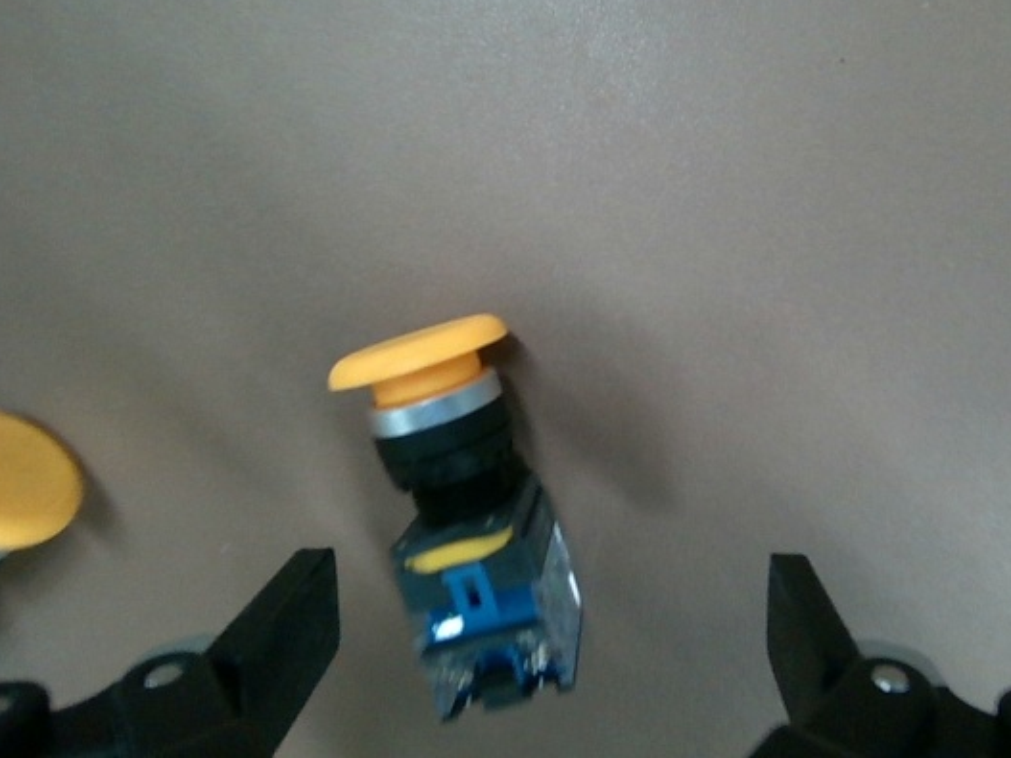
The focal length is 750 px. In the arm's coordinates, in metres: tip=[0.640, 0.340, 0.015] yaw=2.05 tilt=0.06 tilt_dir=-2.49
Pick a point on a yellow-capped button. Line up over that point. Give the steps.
Yellow-capped button: pixel (461, 509)
Going straight down, the gripper lands at: (560, 570)
Offset right in the picture ≈ -0.019 m
Offset up in the picture ≈ 0.018 m
Picture right, in the arm's axes = (cos(yaw), sin(yaw)) = (cos(2.05), sin(2.05)) = (-0.461, 0.887)
Picture up, in the arm's axes = (-sin(yaw), cos(yaw)) = (-0.887, -0.461)
Move = offset right × picture right + offset up × picture up = -0.019 × (-0.461, 0.887) + 0.018 × (-0.887, -0.461) = (-0.007, -0.025) m
New position = tip + move = (0.640, 0.340) + (-0.007, -0.025) = (0.633, 0.315) m
Distance to move = √((-0.007)² + (-0.025)²) = 0.026 m
Lined up before the move (within 0.02 m)? 0.026 ≥ 0.02, so no
